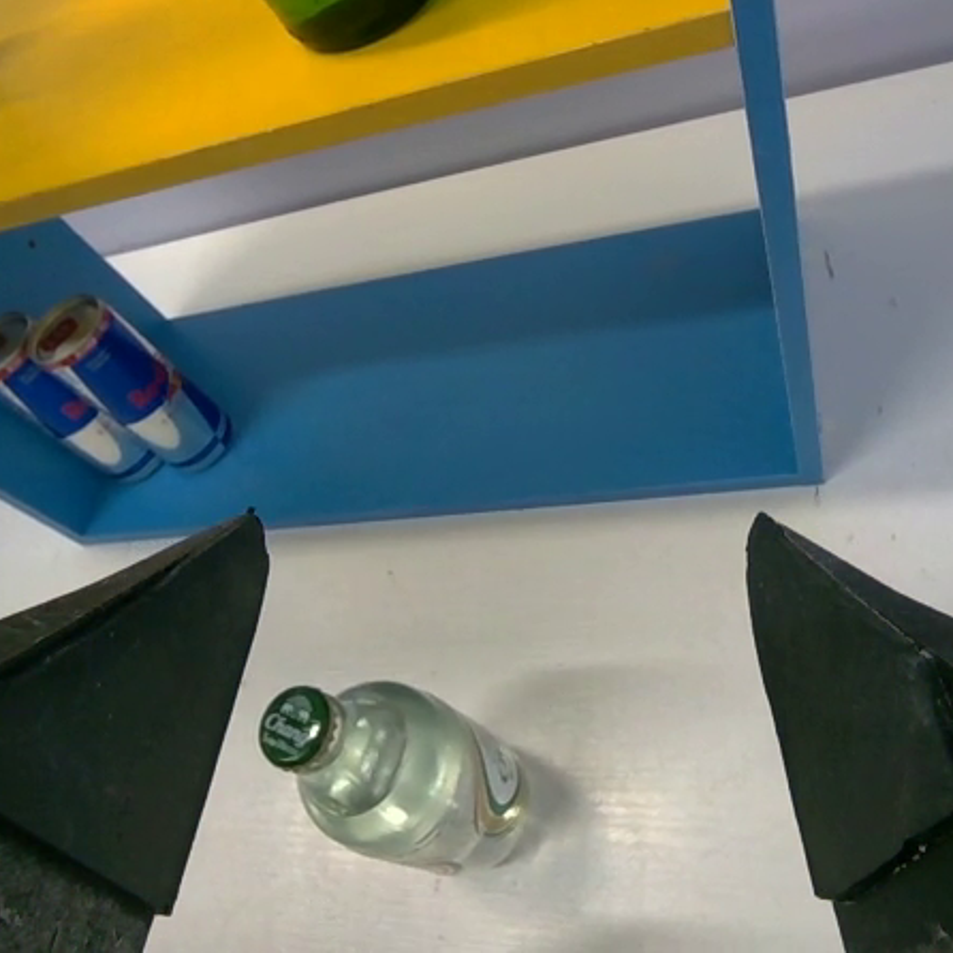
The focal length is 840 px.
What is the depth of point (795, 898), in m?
0.352
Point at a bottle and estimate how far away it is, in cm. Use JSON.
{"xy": [409, 783], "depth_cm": 30.5}
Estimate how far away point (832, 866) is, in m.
0.105
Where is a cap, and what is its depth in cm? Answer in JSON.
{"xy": [298, 723], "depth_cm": 28.1}
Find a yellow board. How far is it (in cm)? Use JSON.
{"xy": [137, 71], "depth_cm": 33.7}
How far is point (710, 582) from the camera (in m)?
0.436
